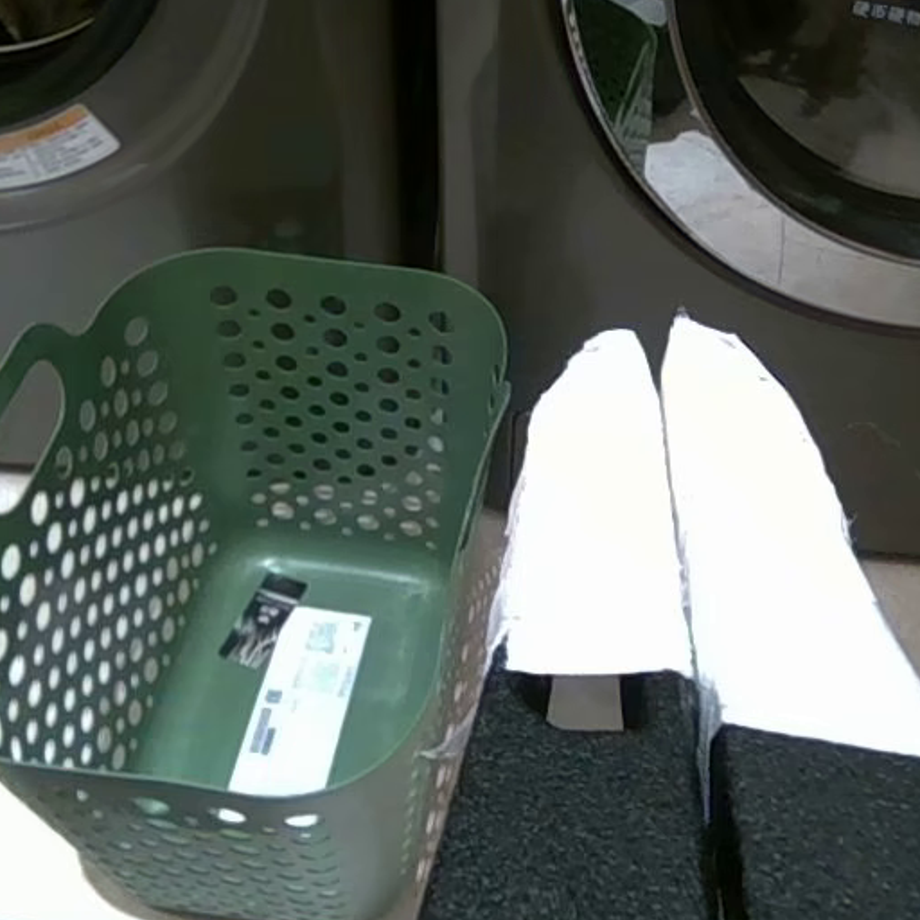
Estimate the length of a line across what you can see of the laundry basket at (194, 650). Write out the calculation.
Physical size ≈ 44.0 cm
Opposite edges: (161, 909), (246, 253)
Size in the image = √((246 - 161)² + (909 - 253)²) = 661 px
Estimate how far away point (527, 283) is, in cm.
84.6
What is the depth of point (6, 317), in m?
0.889
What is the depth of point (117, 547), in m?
0.812
